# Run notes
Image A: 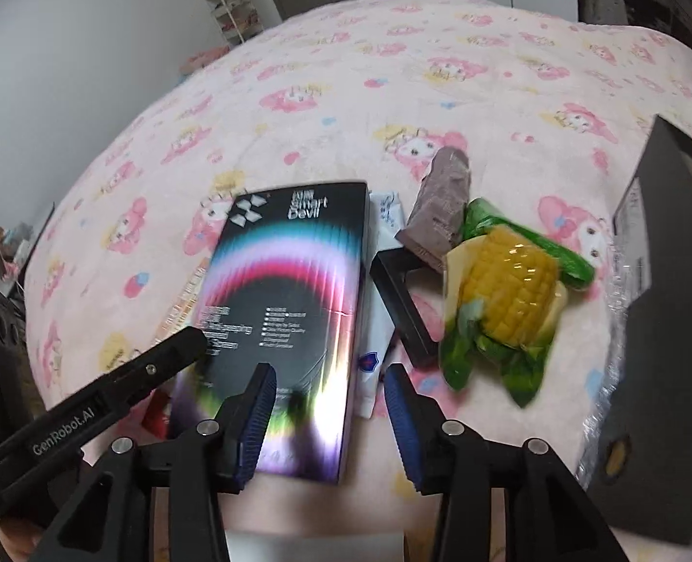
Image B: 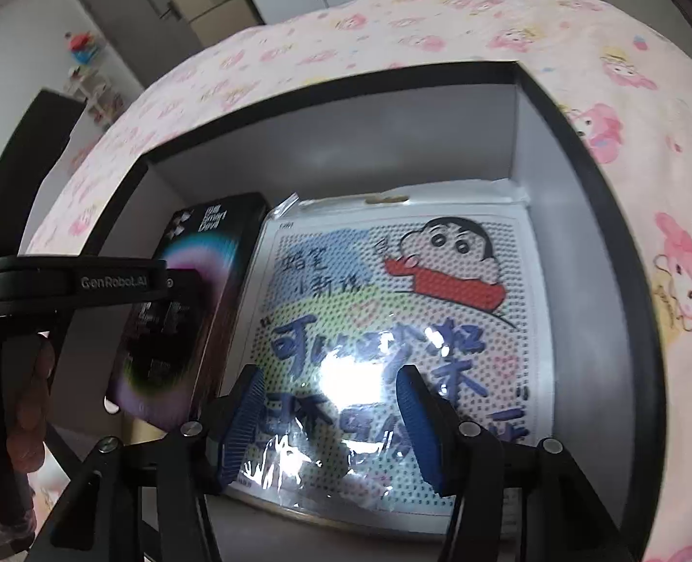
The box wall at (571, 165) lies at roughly 9.1 cm from the camera.
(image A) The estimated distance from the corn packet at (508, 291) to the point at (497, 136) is 20.0 cm.
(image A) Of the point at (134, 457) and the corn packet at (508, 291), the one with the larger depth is the corn packet at (508, 291).
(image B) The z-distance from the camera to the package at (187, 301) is 18.3 cm.
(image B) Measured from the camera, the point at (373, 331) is 14.0 cm away.
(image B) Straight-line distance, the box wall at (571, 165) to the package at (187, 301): 22.9 cm.
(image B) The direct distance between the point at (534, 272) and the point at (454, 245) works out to 4.5 cm.
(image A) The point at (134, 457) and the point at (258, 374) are 5.8 cm apart.
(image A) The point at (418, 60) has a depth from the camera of 36.2 cm.
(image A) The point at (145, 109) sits 143.4 cm from the camera.
